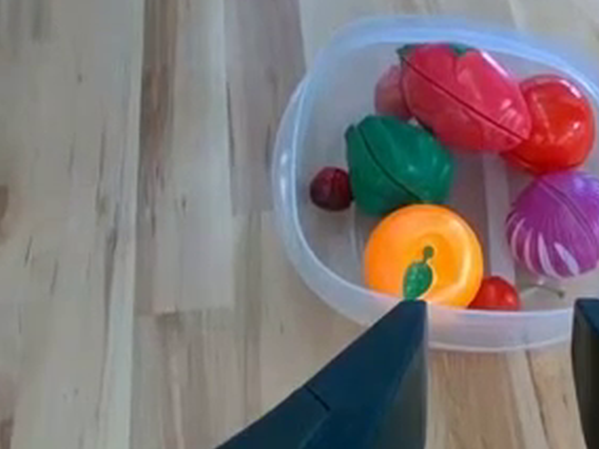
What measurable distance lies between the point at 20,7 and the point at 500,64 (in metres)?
0.267

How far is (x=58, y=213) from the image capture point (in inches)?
13.83

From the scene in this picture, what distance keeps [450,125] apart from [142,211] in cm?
15.4

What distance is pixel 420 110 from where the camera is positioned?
0.324m

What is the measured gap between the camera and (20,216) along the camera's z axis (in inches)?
13.84

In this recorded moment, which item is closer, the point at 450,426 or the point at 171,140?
the point at 450,426

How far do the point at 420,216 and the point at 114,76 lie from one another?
0.638 ft

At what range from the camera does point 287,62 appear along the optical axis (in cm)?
39.9

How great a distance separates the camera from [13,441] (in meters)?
0.303

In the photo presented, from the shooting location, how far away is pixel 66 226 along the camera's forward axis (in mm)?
348

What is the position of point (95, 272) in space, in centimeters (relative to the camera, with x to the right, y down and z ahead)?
(-8.9, 2.2, 33.7)

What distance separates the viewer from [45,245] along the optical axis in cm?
34.4

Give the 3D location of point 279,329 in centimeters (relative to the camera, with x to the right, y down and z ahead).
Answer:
(-0.7, 4.8, 32.3)

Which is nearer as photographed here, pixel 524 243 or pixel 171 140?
pixel 524 243

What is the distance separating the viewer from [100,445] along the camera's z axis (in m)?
0.301

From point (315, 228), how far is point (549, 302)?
0.122m

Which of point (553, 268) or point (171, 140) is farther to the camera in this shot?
point (171, 140)

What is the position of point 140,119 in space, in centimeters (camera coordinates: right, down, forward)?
(-7.9, -5.5, 37.8)

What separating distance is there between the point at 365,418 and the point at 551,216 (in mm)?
258

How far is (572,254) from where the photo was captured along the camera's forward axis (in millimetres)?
296

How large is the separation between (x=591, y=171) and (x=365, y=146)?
122mm
